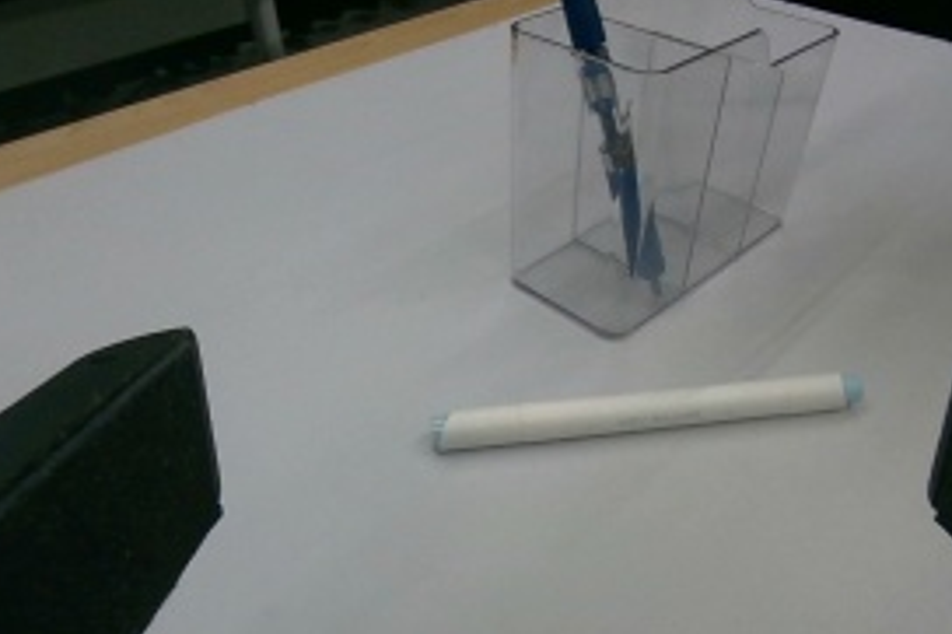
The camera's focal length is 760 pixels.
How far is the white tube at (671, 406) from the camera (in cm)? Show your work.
Actual size: about 14.3 cm
Edges: (437, 432), (858, 387)
Size in the image = sqrt((858 - 437)^2 + (432 - 387)^2) = 423 px
Distance = focal length * actual size / size in the image = 760 * 14.3 / 423 = 25.7 cm
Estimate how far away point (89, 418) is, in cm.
6.7
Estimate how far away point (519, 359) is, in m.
0.281
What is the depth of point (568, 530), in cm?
22.5
